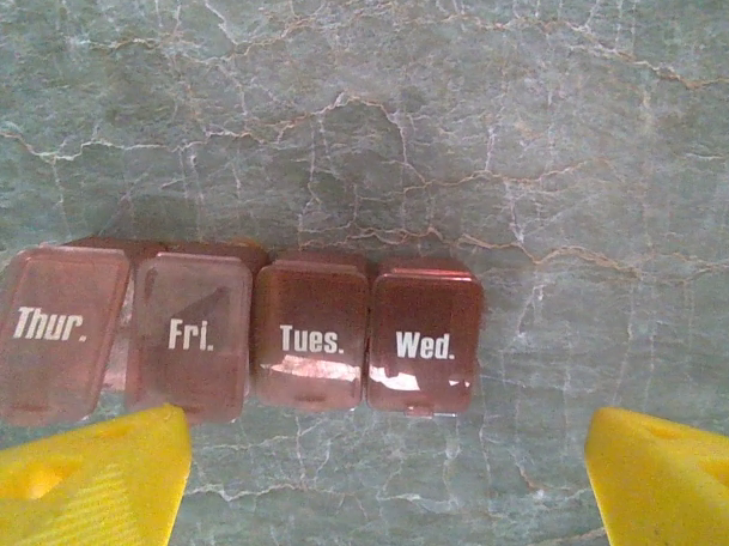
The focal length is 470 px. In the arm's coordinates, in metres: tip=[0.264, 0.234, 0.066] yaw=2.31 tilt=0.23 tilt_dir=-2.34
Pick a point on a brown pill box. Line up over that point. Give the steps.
Brown pill box: pixel (426, 299)
Going straight down, the gripper lands at: (390, 371)
Error right in the picture ≈ 0.009 m
Error up in the picture ≈ 0.019 m
Picture right, in the arm's axes = (cos(yaw), sin(yaw)) = (cos(2.31), sin(2.31)) = (-0.674, 0.739)
Picture up, in the arm's axes = (-sin(yaw), cos(yaw)) = (-0.739, -0.674)
Move = error right × picture right + error up × picture up = 0.009 × (-0.674, 0.739) + 0.019 × (-0.739, -0.674) = (-0.020, -0.006) m
New position = tip + move = (0.264, 0.234) + (-0.020, -0.006) = (0.244, 0.228) m
Length of the move = √((-0.020)² + (-0.006)²) = 0.021 m
Already lined up (within 0.02 m)? 0.021 ≥ 0.02, so no
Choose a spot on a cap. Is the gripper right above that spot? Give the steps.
Cap: pixel (65, 291)
Going straight down, the gripper lands at: (390, 371)
Error right in the picture ≈ -0.076 m
Error up in the picture ≈ 0.022 m
Picture right, in the arm's axes = (cos(yaw), sin(yaw)) = (cos(2.31), sin(2.31)) = (-0.674, 0.739)
Picture up, in the arm's axes = (-sin(yaw), cos(yaw)) = (-0.739, -0.674)
Move = error right × picture right + error up × picture up = -0.076 × (-0.674, 0.739) + 0.022 × (-0.739, -0.674) = (0.035, -0.071) m
New position = tip + move = (0.264, 0.234) + (0.035, -0.071) = (0.299, 0.163) m
Length of the move = √(0.035² + (-0.071)²) = 0.079 m
Lined up (within 0.02 m)? 0.079 ≥ 0.02, so no
